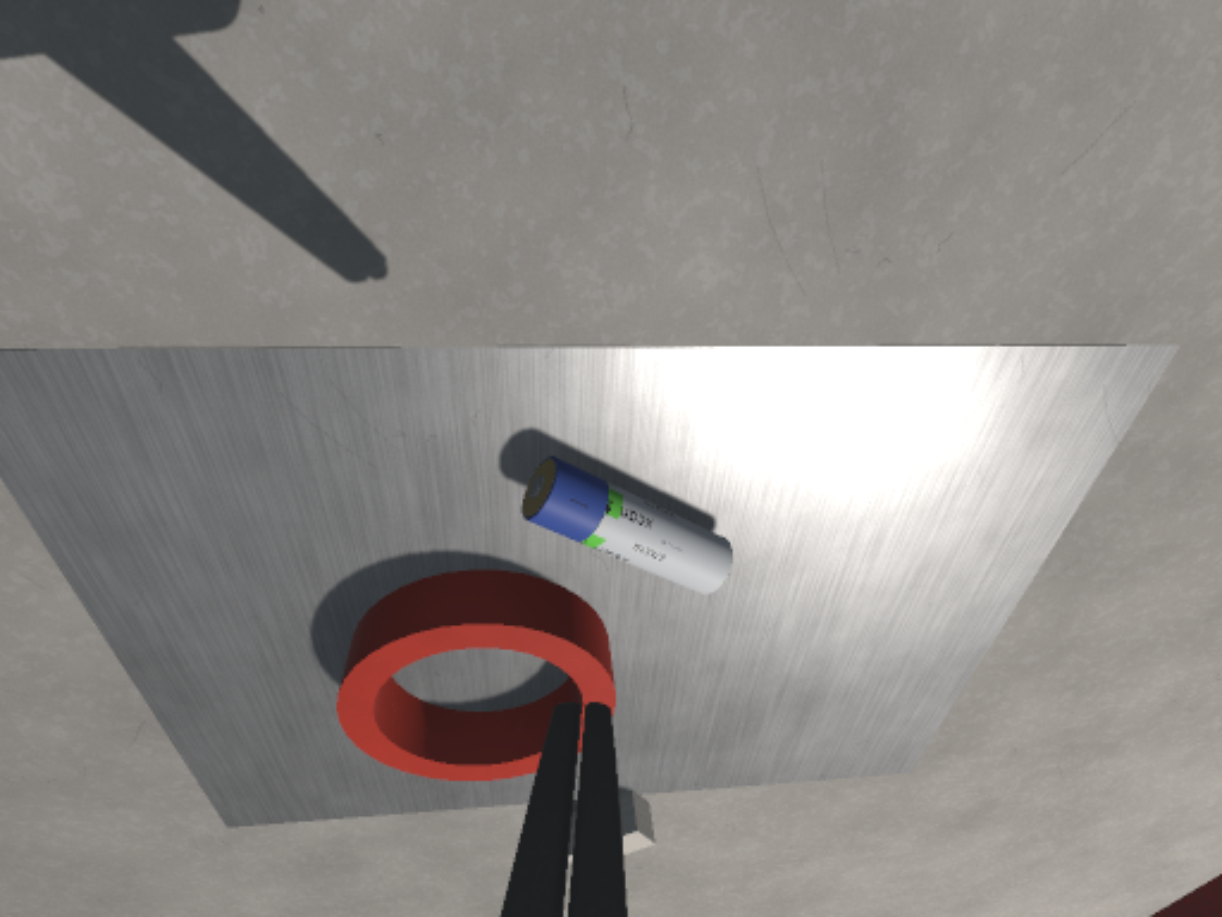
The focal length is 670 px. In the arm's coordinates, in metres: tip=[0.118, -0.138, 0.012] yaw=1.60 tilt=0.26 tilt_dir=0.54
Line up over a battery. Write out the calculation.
Battery: pixel (626, 526)
Spot straight below the gripper: (560, 423)
Gap right in the picture ≈ 0.017 m
Gap up in the picture ≈ -0.027 m
Picture right, in the arm's axes = (cos(yaw), sin(yaw)) = (cos(1.60), sin(1.60)) = (-0.029, 1.000)
Picture up, in the arm's axes = (-sin(yaw), cos(yaw)) = (-1.000, -0.029)
Move = gap right · picture right + gap up · picture up = 0.017 · (-0.029, 1.000) + (-0.027) · (-1.000, -0.029) = (0.027, 0.018) m
New position = tip + move = (0.118, -0.138) + (0.027, 0.018) = (0.145, -0.120) m
Length of the move = √(0.027² + 0.018²) = 0.032 m
Lined up to begin with (within 0.02 m)? 0.032 ≥ 0.02, so no
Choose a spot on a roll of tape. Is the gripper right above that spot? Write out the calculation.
Roll of tape: pixel (464, 624)
Spot straight below the gripper: (560, 423)
Gap right in the picture ≈ -0.037 m
Gap up in the picture ≈ -0.059 m
Picture right, in the arm's axes = (cos(yaw), sin(yaw)) = (cos(1.60), sin(1.60)) = (-0.029, 1.000)
Picture up, in the arm's axes = (-sin(yaw), cos(yaw)) = (-1.000, -0.029)
Move = gap right · picture right + gap up · picture up = -0.037 · (-0.029, 1.000) + (-0.059) · (-1.000, -0.029) = (0.060, -0.035) m
New position = tip + move = (0.118, -0.138) + (0.060, -0.035) = (0.178, -0.173) m
Length of the move = √(0.060² + (-0.035)²) = 0.069 m
Lined up (within 0.02 m)? 0.069 ≥ 0.02, so no
